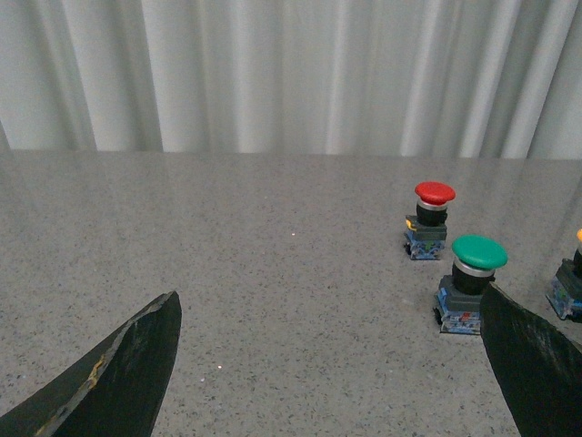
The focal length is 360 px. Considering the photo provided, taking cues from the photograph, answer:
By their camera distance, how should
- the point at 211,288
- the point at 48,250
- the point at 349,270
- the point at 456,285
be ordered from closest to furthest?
1. the point at 456,285
2. the point at 211,288
3. the point at 349,270
4. the point at 48,250

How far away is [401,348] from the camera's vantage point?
27.9 centimetres

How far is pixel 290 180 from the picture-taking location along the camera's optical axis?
566 millimetres

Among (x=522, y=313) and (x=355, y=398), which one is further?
(x=355, y=398)

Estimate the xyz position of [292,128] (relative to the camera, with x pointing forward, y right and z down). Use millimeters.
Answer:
(664, 3, -174)

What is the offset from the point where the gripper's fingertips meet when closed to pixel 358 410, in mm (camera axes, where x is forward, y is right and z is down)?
(132, 35, 99)

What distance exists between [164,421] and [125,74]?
0.60 m

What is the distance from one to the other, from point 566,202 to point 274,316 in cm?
45.9

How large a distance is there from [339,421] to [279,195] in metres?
0.34

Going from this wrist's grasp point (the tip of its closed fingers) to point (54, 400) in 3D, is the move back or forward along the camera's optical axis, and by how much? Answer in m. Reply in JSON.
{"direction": "back", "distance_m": 0.040}

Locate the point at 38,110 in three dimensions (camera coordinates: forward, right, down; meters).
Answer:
(0.659, -0.462, -0.208)

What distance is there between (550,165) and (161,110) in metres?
0.69

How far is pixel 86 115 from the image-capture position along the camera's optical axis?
68.1cm

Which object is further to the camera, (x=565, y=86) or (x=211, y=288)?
(x=565, y=86)

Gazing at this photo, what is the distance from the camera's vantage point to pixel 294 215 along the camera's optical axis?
1.526ft

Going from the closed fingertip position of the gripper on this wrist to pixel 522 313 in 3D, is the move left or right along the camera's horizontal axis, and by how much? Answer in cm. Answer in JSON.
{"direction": "right", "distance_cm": 4.6}

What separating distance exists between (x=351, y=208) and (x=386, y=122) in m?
0.25

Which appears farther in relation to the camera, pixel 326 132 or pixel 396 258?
pixel 326 132

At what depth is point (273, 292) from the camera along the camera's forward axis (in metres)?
0.33

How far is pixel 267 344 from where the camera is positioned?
281 mm

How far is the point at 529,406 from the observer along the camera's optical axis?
0.08 metres

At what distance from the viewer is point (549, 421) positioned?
7.6 cm

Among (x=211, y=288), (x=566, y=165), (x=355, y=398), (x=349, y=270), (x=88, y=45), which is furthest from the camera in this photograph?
(x=566, y=165)

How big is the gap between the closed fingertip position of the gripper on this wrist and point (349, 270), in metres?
0.27

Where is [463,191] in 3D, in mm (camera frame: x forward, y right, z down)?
(533, 255, -48)

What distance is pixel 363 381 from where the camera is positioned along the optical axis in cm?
25.2

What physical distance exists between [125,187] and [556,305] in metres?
0.55
